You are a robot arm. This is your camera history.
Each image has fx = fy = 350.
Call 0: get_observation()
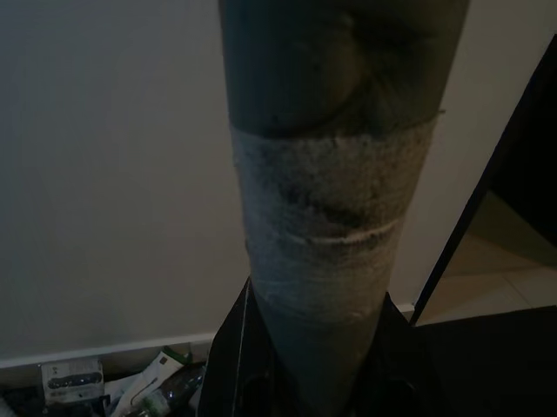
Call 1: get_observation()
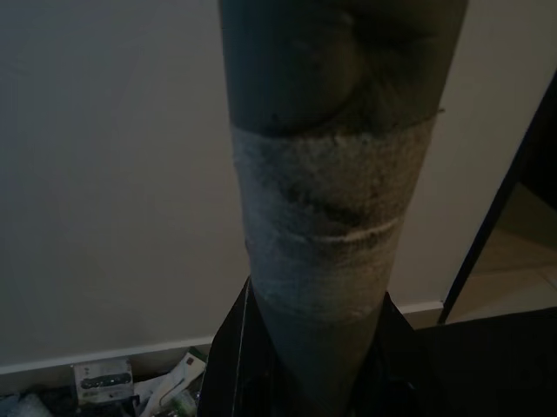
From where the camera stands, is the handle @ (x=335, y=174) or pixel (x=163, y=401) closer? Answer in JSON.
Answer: {"estimate": "handle @ (x=335, y=174)"}
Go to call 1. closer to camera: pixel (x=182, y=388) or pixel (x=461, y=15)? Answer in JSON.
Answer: {"estimate": "pixel (x=461, y=15)"}
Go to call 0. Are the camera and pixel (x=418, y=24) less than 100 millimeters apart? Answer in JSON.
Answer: {"estimate": true}
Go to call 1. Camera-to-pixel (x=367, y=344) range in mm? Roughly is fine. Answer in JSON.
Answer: {"estimate_mm": 68}
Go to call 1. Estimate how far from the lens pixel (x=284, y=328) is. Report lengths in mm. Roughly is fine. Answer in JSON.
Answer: {"estimate_mm": 64}
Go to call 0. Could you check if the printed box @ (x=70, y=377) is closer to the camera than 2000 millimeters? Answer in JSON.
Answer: {"estimate": true}
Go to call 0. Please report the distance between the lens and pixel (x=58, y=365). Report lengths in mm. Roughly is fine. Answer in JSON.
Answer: {"estimate_mm": 727}
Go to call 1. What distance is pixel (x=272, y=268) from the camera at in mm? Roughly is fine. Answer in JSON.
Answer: {"estimate_mm": 62}
